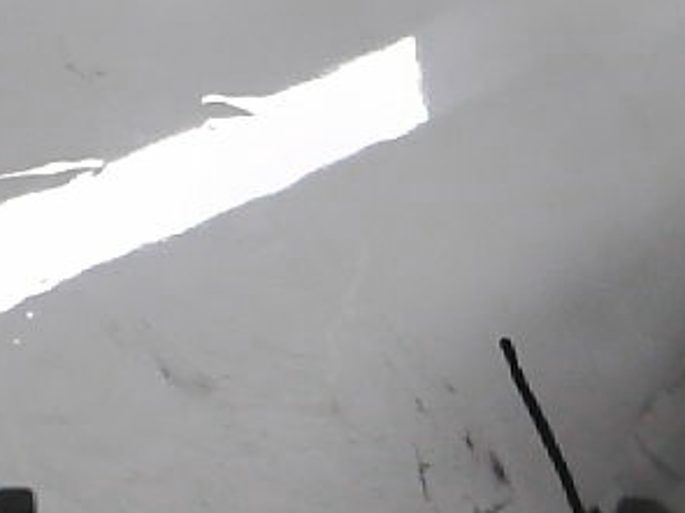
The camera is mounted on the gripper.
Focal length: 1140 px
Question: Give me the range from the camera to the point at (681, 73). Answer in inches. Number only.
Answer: 11.1

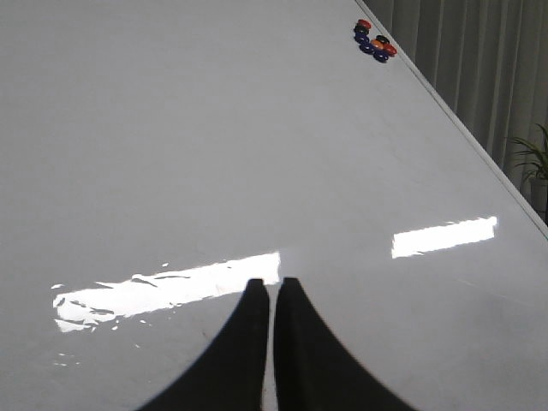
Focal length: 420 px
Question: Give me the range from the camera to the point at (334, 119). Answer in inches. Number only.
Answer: 22.7

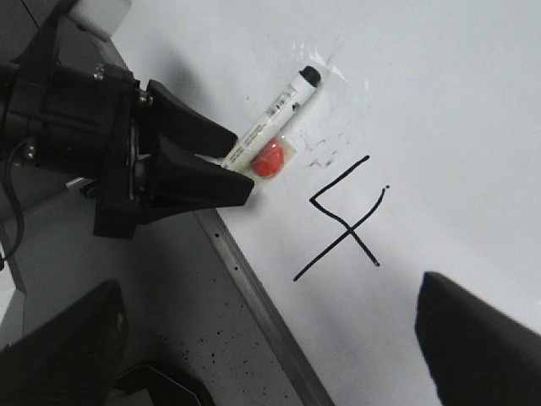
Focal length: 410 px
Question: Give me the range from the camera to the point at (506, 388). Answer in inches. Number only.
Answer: 2.8

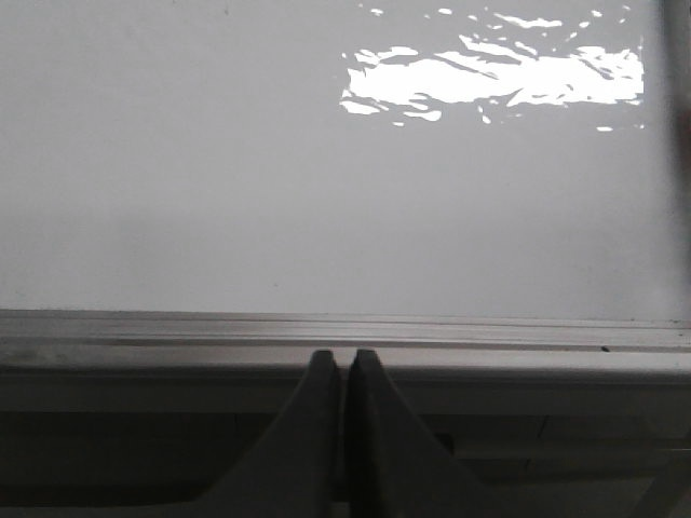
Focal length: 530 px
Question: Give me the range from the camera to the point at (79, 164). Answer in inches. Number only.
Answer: 7.4

